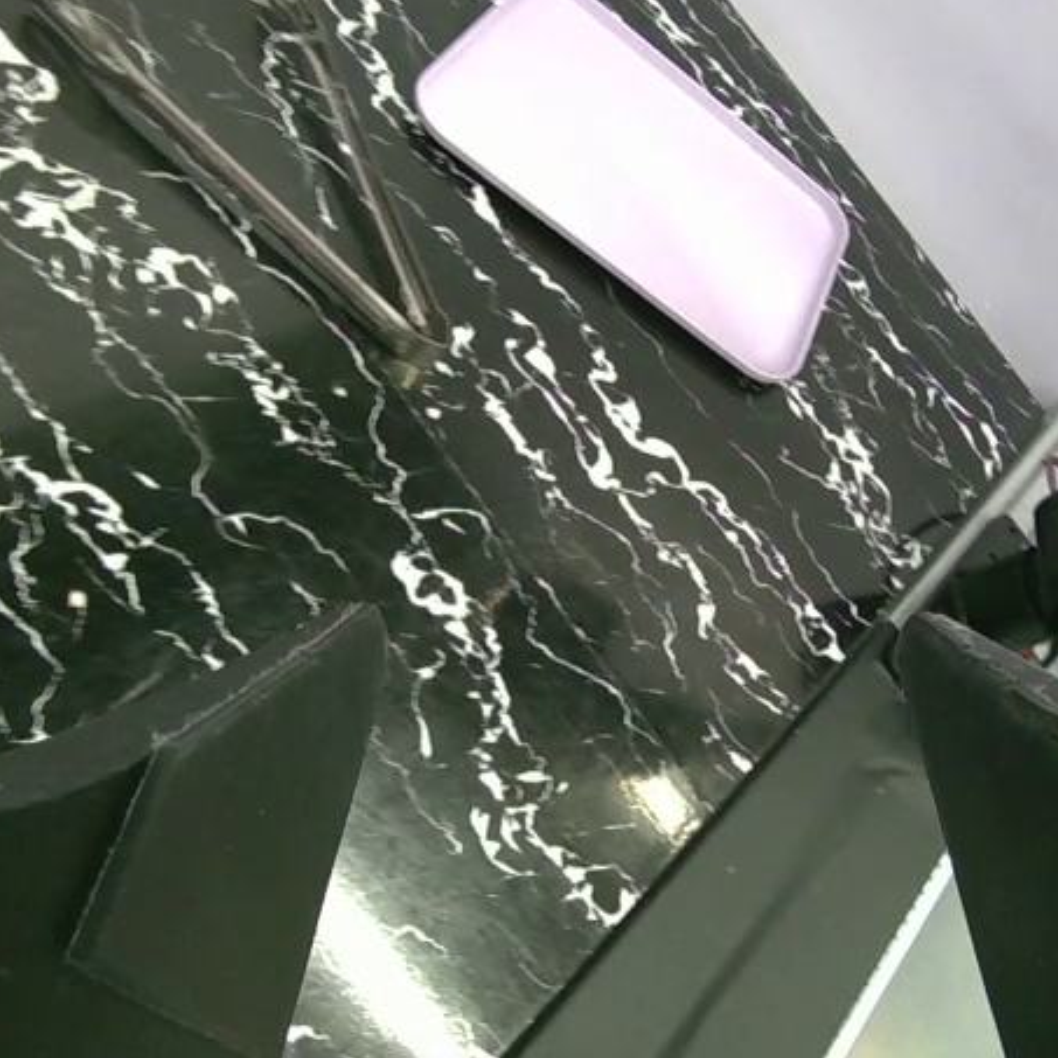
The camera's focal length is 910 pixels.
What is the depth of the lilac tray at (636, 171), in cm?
62.6
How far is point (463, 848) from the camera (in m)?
0.407
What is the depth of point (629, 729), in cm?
47.3
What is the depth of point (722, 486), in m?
0.572
